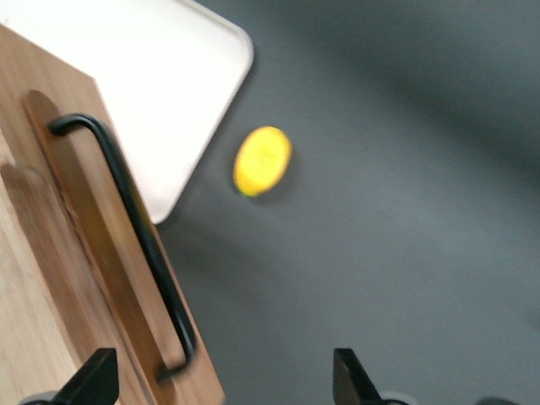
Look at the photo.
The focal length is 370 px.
The handle at pixel (65,124): how far above or below the gripper axis, as the wrist camera sees it?
4.0 inches up

Ignoring left-right and up-down, how far ahead of the fingers along the tool axis is the handle at pixel (65,124)?
1.9 inches

How far must I translate sideways so my jaws align with the handle at pixel (65,124)?
3.3 inches to the left

